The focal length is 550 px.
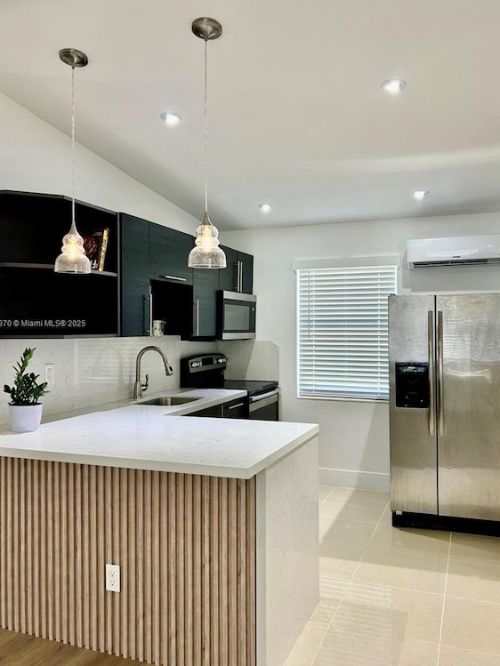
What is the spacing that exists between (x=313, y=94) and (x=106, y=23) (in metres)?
1.09

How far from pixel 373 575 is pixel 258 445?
1.41m

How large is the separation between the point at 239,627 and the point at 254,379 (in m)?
3.27

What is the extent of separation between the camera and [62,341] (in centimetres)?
349

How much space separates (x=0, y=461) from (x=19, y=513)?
0.83 ft

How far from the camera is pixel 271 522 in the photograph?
225 centimetres

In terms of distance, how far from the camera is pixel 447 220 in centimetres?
461

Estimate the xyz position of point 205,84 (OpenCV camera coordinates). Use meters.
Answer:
(-0.23, -1.29, 2.84)

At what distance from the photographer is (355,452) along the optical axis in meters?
4.96

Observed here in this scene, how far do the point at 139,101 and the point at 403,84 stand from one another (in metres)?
1.43

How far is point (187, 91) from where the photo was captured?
2939 mm

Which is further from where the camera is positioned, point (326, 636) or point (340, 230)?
point (340, 230)

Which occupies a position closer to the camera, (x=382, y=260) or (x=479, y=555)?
(x=479, y=555)

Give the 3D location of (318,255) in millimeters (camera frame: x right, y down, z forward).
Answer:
(644, -724, 5120)

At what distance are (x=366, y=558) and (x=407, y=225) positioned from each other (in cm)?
277

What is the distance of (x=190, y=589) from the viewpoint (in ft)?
7.48

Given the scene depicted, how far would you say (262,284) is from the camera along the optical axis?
5379mm

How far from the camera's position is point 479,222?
449 centimetres

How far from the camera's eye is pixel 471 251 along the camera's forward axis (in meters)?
4.37

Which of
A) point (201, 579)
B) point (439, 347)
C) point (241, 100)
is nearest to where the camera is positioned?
point (201, 579)

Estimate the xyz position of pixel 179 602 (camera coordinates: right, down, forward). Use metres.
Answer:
(-0.29, 1.11, 2.30)

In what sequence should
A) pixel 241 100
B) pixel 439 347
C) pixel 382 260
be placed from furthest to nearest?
pixel 382 260 → pixel 439 347 → pixel 241 100
